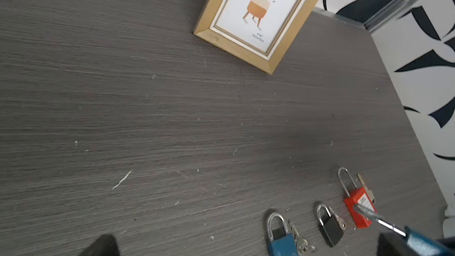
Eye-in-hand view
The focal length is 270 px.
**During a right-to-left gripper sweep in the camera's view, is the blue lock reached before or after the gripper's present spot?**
Before.

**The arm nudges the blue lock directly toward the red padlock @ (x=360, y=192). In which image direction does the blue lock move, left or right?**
Right.

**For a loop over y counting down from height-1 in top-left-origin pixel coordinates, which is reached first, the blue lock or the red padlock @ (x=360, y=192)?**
The blue lock.

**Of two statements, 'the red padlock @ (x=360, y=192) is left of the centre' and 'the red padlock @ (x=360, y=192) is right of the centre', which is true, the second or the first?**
The second.

